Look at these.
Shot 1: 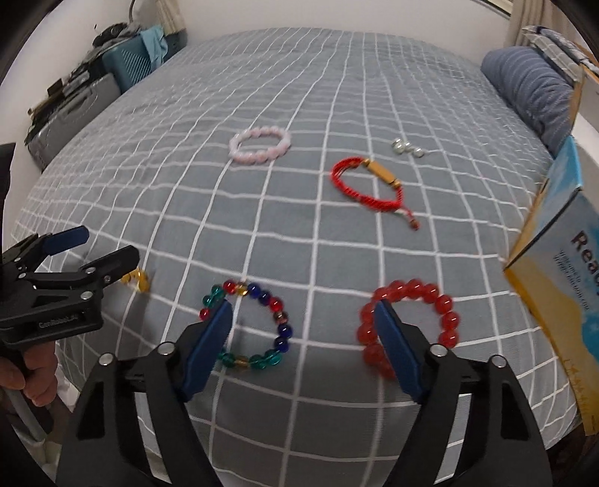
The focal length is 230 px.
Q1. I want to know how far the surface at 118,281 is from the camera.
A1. Depth: 15.3 cm.

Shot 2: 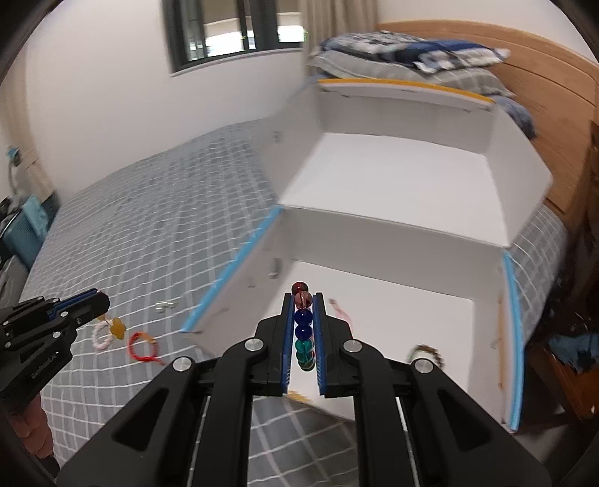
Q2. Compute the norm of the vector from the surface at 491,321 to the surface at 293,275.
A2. Roughly 31.7 cm in a straight line.

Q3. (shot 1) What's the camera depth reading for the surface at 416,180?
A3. Looks like 20.7 cm.

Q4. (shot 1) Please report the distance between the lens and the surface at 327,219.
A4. It's 18.2 cm away.

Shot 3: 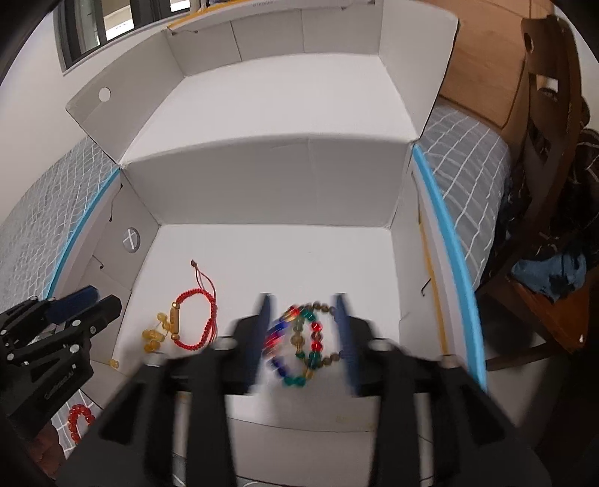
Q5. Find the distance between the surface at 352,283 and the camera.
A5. Its depth is about 22.9 cm.

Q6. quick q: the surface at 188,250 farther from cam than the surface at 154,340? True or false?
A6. True.

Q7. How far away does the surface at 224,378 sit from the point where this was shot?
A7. Looks like 6.3 cm.

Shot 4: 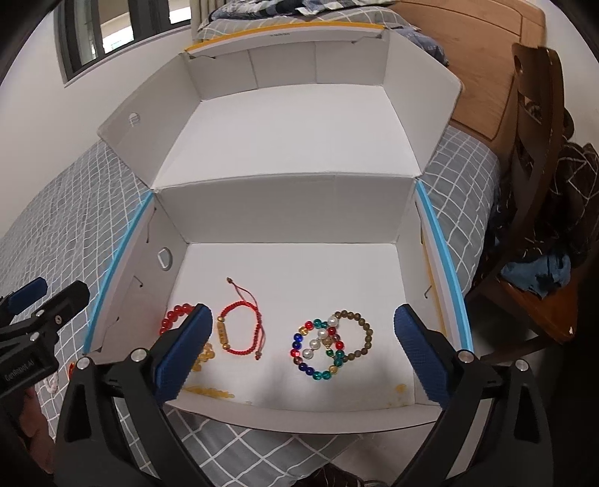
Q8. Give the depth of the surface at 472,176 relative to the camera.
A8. About 40.6 cm from the camera.

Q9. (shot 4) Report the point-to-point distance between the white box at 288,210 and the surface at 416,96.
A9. It comes to 21.0 cm.

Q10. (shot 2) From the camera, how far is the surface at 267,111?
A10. The surface at 267,111 sits about 107.1 cm away.

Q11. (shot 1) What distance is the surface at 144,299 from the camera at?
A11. It's 14.7 cm away.

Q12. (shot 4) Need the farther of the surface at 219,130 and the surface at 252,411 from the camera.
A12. I'd go with the surface at 219,130.

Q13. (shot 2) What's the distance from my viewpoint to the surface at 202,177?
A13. 77.0 cm.

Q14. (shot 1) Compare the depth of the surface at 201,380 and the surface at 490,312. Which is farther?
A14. The surface at 490,312 is the farther one.

